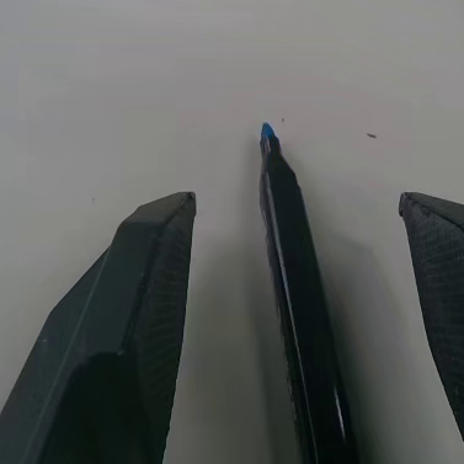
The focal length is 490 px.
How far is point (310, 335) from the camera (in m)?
0.098
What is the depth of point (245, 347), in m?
0.101
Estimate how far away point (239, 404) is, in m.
0.093
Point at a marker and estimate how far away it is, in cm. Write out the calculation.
Pixel: (294, 292)
Edges: (274, 301), (324, 291)
Apparent size = √((324 - 274)² + (301 - 291)²) = 51 px
Physical size ≈ 1.1 cm
Depth = focal length · physical size / apparent size = 490 · 1.1 / 51 = 10.6 cm
